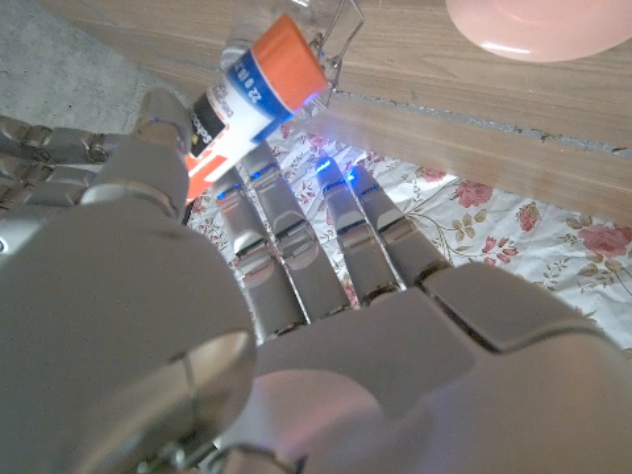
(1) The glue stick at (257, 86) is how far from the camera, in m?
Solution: The camera is 0.105 metres from the glue stick at (257, 86).
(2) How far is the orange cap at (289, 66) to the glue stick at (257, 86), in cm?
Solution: Straight line: 1.3 centimetres.
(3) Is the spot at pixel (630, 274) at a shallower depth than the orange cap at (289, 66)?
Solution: No
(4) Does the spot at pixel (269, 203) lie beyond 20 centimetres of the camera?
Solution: No
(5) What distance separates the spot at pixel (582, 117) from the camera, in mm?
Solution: About 242 millimetres.
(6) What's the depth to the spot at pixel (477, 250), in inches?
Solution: Its depth is about 20.8 inches.
